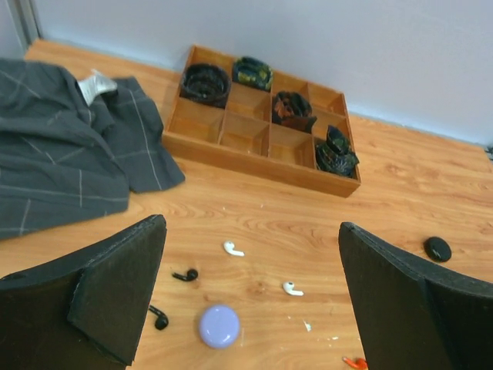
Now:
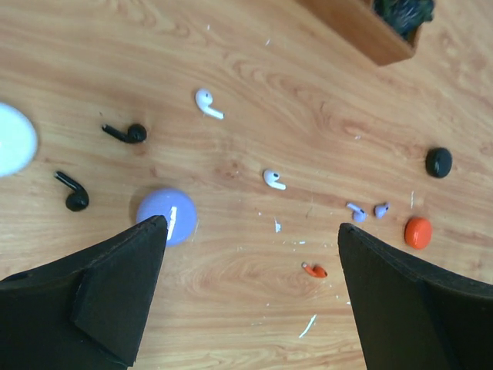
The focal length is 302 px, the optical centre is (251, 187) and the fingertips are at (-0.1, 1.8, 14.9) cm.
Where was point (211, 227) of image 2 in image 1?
[254, 332]
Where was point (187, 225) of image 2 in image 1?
[233, 328]
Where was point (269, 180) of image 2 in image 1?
[288, 289]
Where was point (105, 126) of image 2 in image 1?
[174, 273]
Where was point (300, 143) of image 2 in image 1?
[304, 260]
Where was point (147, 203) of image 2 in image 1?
[204, 317]
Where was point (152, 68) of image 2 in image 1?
[195, 237]
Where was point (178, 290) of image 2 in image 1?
out of view
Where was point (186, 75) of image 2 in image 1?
[216, 236]
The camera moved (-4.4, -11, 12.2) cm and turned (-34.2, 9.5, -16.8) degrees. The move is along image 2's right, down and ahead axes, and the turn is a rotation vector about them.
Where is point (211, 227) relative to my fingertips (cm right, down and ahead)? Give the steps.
In image 1: (254, 332)
Lens distortion: small
Corrected for the turn = (254, 332) rotated by (34.2, -9.5, 16.8) degrees = (191, 132)
Disparity in y = 132 - 227 = -95 px
Pixels from centre = 132 - 187 = -55 px
Depth = (focal length * move down - pixels from centre * move ahead) / disparity = (302 * (-11) - (-55) * 12.2) / (-95) = (-3322 - (-671)) / (-95) = -2651 / (-95) = 27.9 cm
Right of the camera = (x - centre x) * depth / focal length = (211 - 251) * 27.9 / 302 = -3.7 cm
Down from the camera = (y - centre y) * depth / focal length = (227 - 187) * 27.9 / 302 = 3.7 cm
From the fingertips = (right, down, depth) - fingertips = (-3.7, 3.7, 27.9) - (-0.1, 1.8, 14.9) = (-3.6, 1.9, 13.0) cm
Is that point where the fingertips would close? no
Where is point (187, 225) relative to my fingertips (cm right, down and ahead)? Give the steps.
In image 1: (233, 328)
Lens distortion: small
Corrected for the turn = (233, 328) rotated by (34.2, -9.5, 16.8) degrees = (172, 124)
Disparity in y = 124 - 225 = -101 px
Pixels from centre = 124 - 187 = -63 px
Depth = (focal length * move down - pixels from centre * move ahead) / disparity = (302 * (-11) - (-63) * 12.2) / (-101) = (-3322 - (-768.6)) / (-101) = -2553.4 / (-101) = 25.3 cm
Right of the camera = (x - centre x) * depth / focal length = (187 - 251) * 25.3 / 302 = -5.4 cm
Down from the camera = (y - centre y) * depth / focal length = (225 - 187) * 25.3 / 302 = 3.2 cm
From the fingertips = (right, down, depth) - fingertips = (-5.4, 3.2, 25.3) - (-0.1, 1.8, 14.9) = (-5.3, 1.4, 10.4) cm
Is that point where the fingertips would close? no
